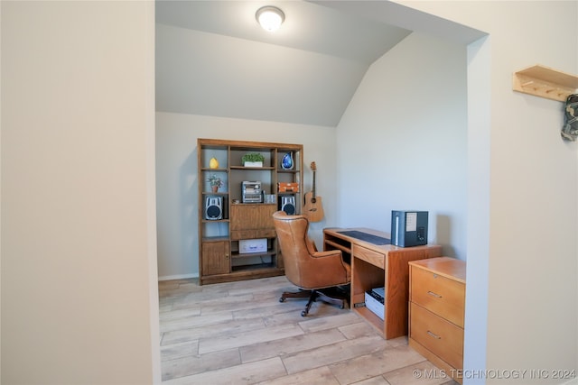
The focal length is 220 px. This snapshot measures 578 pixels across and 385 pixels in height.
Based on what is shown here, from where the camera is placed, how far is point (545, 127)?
49.8 inches

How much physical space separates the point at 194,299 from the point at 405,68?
3.55 m

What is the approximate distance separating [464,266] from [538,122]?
3.36 ft

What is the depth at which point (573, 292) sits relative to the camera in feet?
4.56

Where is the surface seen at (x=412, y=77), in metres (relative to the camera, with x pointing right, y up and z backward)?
(1.33, 1.24, -2.32)

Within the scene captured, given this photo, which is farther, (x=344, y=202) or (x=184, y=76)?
(x=344, y=202)

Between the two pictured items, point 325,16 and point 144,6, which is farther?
point 325,16

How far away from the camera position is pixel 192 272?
3174 mm

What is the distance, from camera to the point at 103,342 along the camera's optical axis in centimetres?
65

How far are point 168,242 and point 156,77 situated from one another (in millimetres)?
2177

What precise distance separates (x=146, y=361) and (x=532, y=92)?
2187 mm

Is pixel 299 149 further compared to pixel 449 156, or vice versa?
pixel 299 149

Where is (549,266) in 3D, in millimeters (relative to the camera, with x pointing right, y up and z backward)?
(1571, -446, -1298)

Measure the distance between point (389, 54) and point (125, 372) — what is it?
11.4 ft

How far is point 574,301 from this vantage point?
1394 millimetres

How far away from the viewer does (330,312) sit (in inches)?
86.4

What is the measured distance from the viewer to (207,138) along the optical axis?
3168mm

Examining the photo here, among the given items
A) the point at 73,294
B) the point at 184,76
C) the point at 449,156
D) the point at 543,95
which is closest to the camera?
the point at 73,294

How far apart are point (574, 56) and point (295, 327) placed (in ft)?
9.04

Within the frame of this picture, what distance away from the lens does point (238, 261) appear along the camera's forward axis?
3.36m

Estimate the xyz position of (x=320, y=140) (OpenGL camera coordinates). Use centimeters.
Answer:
(53, 90, -369)

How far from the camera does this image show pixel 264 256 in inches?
138

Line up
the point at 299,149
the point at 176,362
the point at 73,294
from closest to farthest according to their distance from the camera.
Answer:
the point at 73,294, the point at 176,362, the point at 299,149
